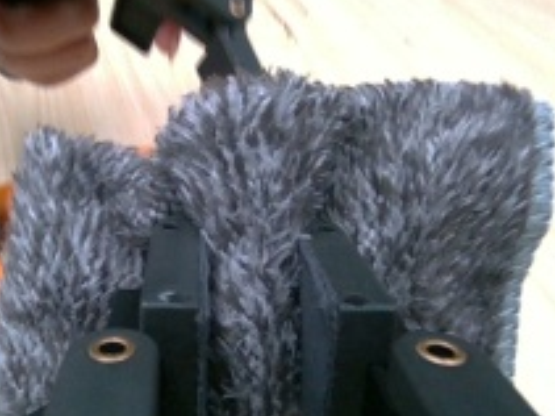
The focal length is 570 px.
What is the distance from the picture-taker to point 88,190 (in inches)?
3.37

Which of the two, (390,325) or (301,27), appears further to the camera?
(301,27)

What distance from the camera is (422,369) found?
0.068 meters

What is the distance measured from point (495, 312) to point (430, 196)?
2.9cm

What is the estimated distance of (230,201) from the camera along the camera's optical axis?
0.295 ft

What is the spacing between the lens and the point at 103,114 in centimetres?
33.0

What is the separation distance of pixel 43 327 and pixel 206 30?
0.376 ft

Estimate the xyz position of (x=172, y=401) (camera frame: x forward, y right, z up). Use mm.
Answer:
(74, -14, -25)

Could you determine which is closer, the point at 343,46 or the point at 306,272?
the point at 306,272

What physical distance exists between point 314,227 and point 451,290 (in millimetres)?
29

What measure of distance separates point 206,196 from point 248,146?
1.0cm

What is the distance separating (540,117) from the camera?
0.102 metres

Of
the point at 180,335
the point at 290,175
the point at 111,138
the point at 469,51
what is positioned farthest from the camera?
the point at 469,51

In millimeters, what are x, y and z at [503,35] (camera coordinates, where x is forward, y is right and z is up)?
(458, 165, 128)

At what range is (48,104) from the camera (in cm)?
32.8

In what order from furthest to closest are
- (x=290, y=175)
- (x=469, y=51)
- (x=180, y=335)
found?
(x=469, y=51) → (x=290, y=175) → (x=180, y=335)

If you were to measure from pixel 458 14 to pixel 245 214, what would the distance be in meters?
0.437

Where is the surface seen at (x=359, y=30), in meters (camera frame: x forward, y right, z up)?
(0.436, 0.058, 0.130)

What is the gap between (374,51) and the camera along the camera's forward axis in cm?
41.9

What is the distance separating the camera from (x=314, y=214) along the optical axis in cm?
9.5

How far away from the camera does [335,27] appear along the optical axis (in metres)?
0.435

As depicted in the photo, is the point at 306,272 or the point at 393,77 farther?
the point at 393,77

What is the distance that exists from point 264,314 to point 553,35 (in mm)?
456
